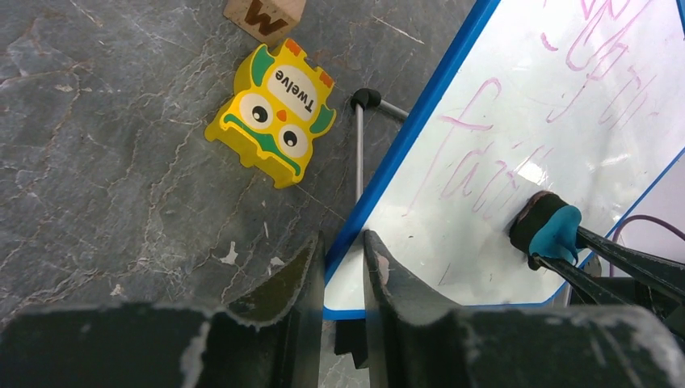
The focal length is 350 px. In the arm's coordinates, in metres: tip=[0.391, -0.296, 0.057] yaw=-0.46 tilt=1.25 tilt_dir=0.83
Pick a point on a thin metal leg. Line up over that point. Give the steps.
Thin metal leg: pixel (358, 108)
Spot straight below the gripper: (343, 238)
Error right in the picture ≈ 0.046 m
Error up in the picture ≈ 0.096 m
Picture right, in the arm's axes = (cos(yaw), sin(yaw)) = (cos(-0.46), sin(-0.46)) = (0.896, -0.444)
Picture up, in the arm's axes = (-sin(yaw), cos(yaw)) = (0.444, 0.896)
Move = error right × picture right + error up × picture up = 0.046 × (0.896, -0.444) + 0.096 × (0.444, 0.896) = (0.084, 0.066) m
Target = tip + move = (0.391, -0.296) + (0.084, 0.066) = (0.475, -0.230) m
Distance to move = √(0.084² + 0.066²) = 0.107 m
Lined up before moving (within 0.02 m)? 0.107 ≥ 0.02, so no
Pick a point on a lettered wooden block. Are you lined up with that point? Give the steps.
Lettered wooden block: pixel (267, 18)
Spot straight below the gripper: (343, 238)
Error right in the picture ≈ -0.031 m
Error up in the picture ≈ 0.111 m
Picture right, in the arm's axes = (cos(yaw), sin(yaw)) = (cos(-0.46), sin(-0.46)) = (0.896, -0.444)
Picture up, in the arm's axes = (-sin(yaw), cos(yaw)) = (0.444, 0.896)
Move = error right × picture right + error up × picture up = -0.031 × (0.896, -0.444) + 0.111 × (0.444, 0.896) = (0.022, 0.113) m
Target = tip + move = (0.391, -0.296) + (0.022, 0.113) = (0.413, -0.183) m
Distance to move = √(0.022² + 0.113²) = 0.115 m
Lined up (within 0.02 m)? 0.115 ≥ 0.02, so no
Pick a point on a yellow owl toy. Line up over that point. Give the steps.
Yellow owl toy: pixel (277, 115)
Spot straight below the gripper: (343, 238)
Error right in the picture ≈ -0.021 m
Error up in the picture ≈ 0.061 m
Picture right, in the arm's axes = (cos(yaw), sin(yaw)) = (cos(-0.46), sin(-0.46)) = (0.896, -0.444)
Picture up, in the arm's axes = (-sin(yaw), cos(yaw)) = (0.444, 0.896)
Move = error right × picture right + error up × picture up = -0.021 × (0.896, -0.444) + 0.061 × (0.444, 0.896) = (0.008, 0.064) m
Target = tip + move = (0.391, -0.296) + (0.008, 0.064) = (0.399, -0.232) m
Distance to move = √(0.008² + 0.064²) = 0.064 m
Lined up before moving (within 0.02 m)? 0.064 ≥ 0.02, so no
